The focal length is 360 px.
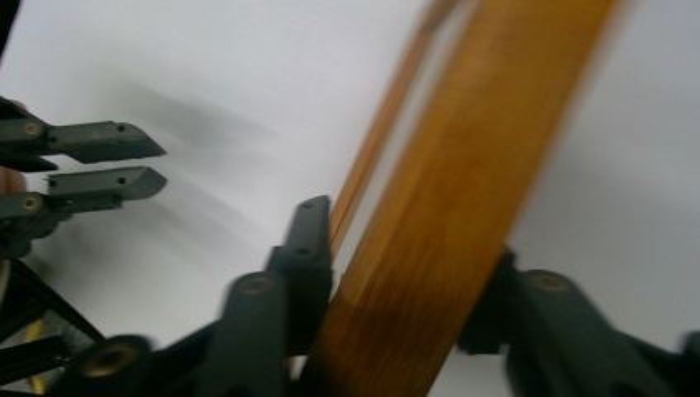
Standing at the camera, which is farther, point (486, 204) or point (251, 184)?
point (251, 184)

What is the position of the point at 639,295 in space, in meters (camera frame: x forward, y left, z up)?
(0.143, -0.116, -0.039)

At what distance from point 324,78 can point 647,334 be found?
18.7 centimetres

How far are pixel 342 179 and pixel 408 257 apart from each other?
5.02 inches

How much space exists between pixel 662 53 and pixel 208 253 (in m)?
0.24

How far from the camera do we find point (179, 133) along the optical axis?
0.756 feet

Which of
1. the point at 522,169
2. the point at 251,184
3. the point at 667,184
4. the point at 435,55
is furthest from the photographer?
the point at 251,184

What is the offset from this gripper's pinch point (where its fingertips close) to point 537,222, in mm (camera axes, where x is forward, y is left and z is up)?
(45, -74, -4)

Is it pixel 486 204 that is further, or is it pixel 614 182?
pixel 614 182

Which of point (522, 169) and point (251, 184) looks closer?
point (522, 169)

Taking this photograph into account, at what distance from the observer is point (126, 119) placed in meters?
0.25

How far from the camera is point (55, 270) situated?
0.859 ft

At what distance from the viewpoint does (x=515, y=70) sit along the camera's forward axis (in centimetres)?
6.2

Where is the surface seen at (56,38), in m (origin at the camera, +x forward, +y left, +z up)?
(0.280, 0.229, 0.125)

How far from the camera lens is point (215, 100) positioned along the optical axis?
0.730 feet

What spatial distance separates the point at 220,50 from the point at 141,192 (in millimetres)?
111

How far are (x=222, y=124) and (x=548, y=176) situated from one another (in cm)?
18.0

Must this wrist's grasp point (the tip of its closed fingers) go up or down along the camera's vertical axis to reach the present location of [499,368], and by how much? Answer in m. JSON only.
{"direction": "down", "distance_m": 0.069}

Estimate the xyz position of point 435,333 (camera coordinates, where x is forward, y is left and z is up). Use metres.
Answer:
(0.066, -0.016, -0.025)

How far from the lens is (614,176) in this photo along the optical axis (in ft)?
0.49

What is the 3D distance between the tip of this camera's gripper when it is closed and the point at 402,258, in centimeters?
4.8

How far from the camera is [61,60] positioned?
27.6 cm

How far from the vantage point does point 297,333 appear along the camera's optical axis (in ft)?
0.24

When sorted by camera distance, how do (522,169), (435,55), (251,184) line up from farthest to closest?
(251,184) → (435,55) → (522,169)

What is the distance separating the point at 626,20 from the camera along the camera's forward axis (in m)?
0.15

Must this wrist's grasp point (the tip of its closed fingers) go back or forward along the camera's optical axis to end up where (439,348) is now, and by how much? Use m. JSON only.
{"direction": "back", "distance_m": 0.046}

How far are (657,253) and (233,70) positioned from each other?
0.23 m
